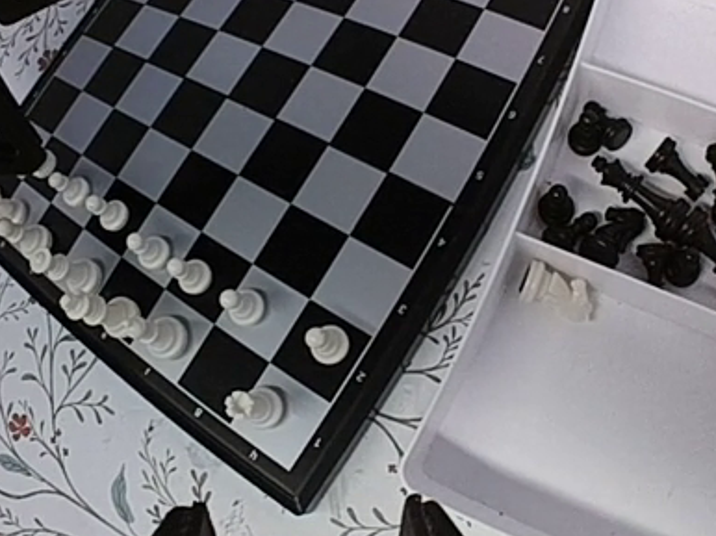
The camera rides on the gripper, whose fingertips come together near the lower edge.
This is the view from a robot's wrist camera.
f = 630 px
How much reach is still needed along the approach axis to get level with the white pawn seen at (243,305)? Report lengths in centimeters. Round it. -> 15 centimetres
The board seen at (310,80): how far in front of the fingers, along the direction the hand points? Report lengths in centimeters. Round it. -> 24 centimetres
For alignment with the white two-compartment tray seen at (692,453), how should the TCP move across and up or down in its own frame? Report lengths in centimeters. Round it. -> 15 centimetres right, 9 centimetres down
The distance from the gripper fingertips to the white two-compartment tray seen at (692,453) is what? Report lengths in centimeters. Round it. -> 19 centimetres
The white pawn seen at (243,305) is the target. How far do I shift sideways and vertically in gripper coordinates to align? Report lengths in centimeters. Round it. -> 2 centimetres left, 6 centimetres down
